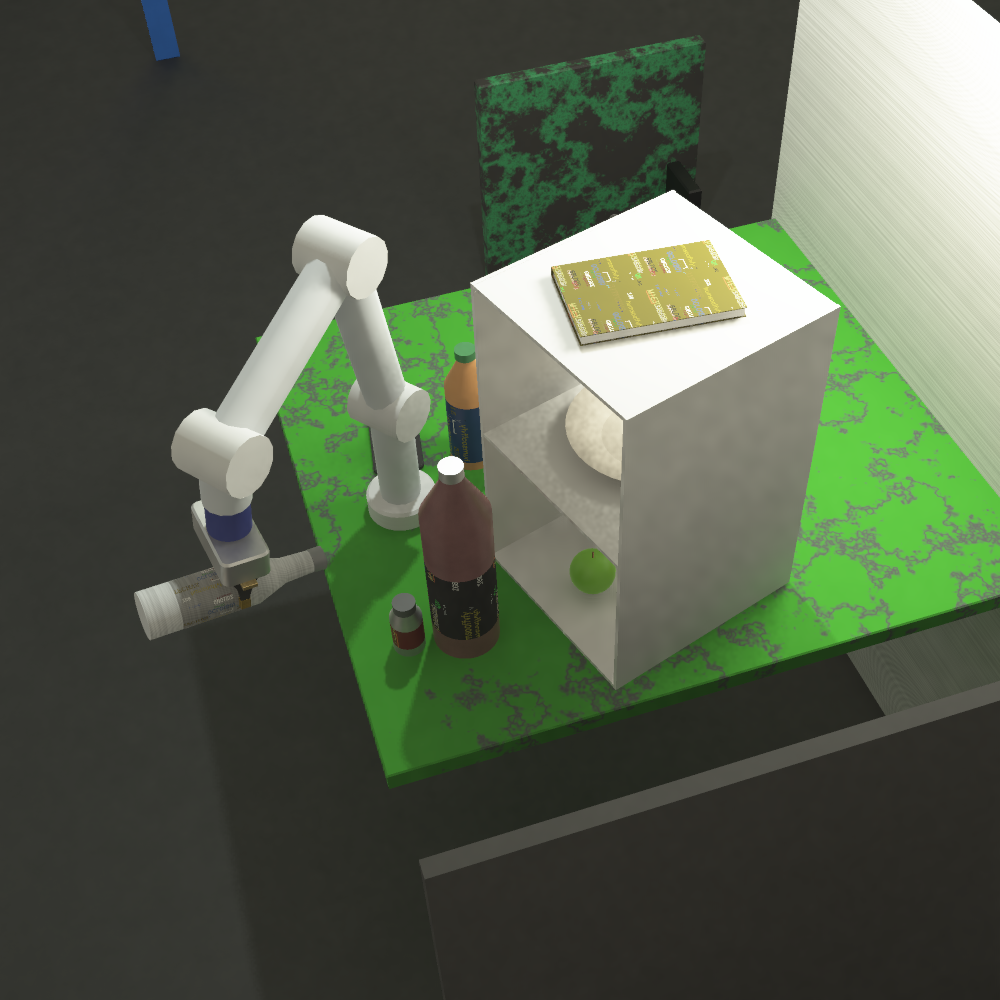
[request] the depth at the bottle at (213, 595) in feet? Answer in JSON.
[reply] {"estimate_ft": 5.2}
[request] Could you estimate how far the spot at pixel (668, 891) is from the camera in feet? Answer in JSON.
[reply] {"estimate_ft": 4.4}
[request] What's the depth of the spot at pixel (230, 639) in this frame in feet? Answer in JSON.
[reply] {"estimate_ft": 8.5}
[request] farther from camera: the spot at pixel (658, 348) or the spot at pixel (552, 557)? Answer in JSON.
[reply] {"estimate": "spot at pixel (552, 557)"}
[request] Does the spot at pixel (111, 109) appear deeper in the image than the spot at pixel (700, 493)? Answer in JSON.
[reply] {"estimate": true}
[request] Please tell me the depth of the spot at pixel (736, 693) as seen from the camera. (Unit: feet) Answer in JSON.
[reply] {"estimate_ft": 8.1}
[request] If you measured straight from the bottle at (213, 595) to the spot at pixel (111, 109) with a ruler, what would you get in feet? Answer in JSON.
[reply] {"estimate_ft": 9.4}
